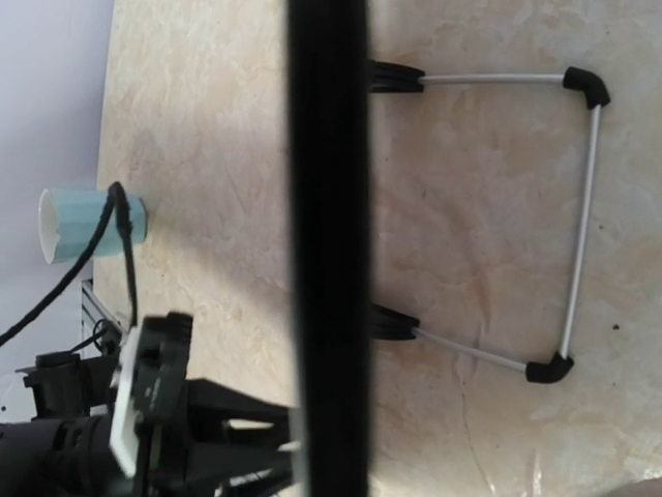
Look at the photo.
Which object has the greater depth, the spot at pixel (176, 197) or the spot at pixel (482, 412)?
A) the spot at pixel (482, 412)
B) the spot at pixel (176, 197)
B) the spot at pixel (176, 197)

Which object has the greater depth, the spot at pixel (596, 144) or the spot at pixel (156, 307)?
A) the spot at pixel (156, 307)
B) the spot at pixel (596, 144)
A) the spot at pixel (156, 307)

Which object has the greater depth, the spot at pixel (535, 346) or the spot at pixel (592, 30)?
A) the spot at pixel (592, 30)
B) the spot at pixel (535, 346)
B) the spot at pixel (535, 346)

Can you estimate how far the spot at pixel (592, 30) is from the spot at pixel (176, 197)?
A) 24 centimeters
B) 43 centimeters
B) 43 centimeters

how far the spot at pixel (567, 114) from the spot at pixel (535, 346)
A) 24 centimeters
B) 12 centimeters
B) 12 centimeters

